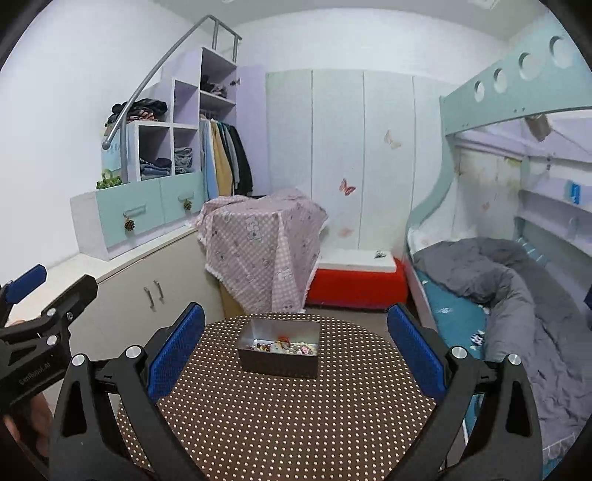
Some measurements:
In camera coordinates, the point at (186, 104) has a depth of 1.14m.
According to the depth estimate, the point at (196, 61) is 1.03m from the camera.
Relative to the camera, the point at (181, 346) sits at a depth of 0.08m.
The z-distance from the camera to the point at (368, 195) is 1.64m.
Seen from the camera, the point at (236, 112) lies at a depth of 1.57m.
